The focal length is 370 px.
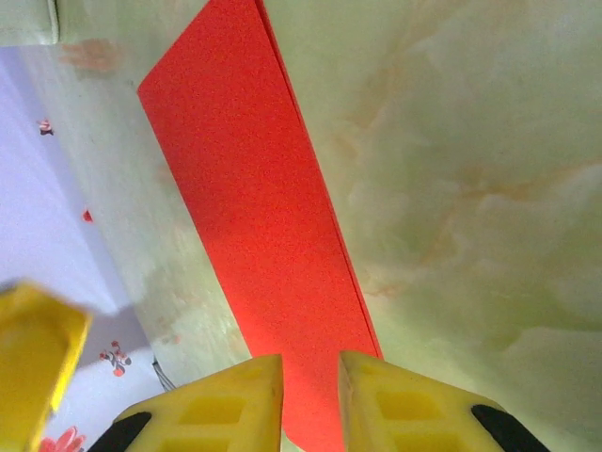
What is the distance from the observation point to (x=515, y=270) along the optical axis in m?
0.071

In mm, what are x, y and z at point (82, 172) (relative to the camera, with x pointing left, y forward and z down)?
(302, 495, -73)

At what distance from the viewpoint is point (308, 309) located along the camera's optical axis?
0.463ft

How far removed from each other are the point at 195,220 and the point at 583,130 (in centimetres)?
18.3

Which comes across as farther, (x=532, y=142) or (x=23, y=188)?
(x=23, y=188)

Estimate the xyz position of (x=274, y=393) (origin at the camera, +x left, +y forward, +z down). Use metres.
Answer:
(0.006, 0.078, 0.036)

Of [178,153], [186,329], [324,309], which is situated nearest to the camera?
[324,309]

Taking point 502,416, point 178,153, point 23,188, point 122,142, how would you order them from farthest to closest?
1. point 23,188
2. point 122,142
3. point 178,153
4. point 502,416

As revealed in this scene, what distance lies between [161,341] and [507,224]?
1.733 ft

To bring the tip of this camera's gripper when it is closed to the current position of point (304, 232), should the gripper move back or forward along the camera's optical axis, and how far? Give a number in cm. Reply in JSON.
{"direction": "forward", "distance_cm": 2.8}

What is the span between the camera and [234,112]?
0.130 metres

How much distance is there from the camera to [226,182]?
156 mm

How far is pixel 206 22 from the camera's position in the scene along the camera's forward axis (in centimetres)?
12.3

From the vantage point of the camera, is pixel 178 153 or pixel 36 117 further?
pixel 36 117

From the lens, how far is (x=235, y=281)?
0.191 m

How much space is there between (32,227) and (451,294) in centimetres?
75.8

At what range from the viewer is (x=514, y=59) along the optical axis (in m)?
0.058

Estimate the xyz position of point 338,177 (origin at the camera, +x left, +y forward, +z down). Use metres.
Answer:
(-0.010, 0.101, -0.014)

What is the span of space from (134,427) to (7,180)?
0.756 m

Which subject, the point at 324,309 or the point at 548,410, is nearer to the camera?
the point at 548,410

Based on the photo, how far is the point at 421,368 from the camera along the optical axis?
0.341ft

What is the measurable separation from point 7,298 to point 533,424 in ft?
0.570

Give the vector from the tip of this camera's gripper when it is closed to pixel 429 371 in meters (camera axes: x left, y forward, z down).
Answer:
(-0.033, 0.009, 0.004)

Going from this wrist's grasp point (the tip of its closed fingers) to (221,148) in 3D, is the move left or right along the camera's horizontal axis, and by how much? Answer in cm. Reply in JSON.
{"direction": "left", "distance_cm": 3.5}

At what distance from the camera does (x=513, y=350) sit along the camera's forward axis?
7.8 centimetres

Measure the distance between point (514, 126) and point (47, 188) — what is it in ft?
2.559

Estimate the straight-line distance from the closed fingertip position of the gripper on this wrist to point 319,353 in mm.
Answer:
58
